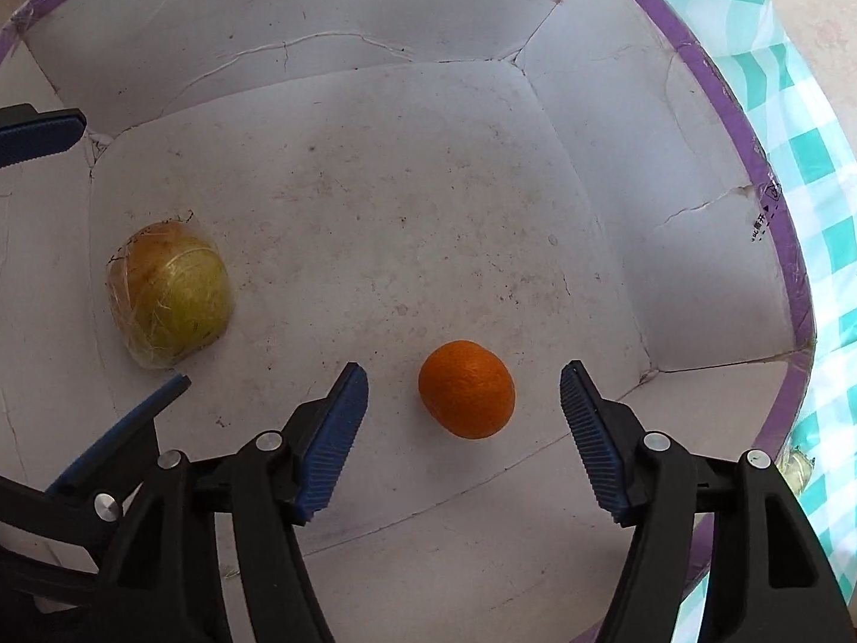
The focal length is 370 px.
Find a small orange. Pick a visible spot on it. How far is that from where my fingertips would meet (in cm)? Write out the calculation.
Where the fingertips would meet: at (469, 379), depth: about 12.9 cm
Small orange: at (465, 387), depth: about 13.7 cm
Forward = object depth - fingertip depth = 13.7 - 12.9 = 0.8 cm
Right of the fingertips: about -0.1 cm
Down from the fingertips: about 0.5 cm
Total distance = sqrt(forward^2 + right^2 + down^2) = sqrt(0.8^2 + (-0.1)^2 + 0.5^2) = 0.9 cm
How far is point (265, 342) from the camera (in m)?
0.144
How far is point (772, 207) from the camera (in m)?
0.132
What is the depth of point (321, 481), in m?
0.074
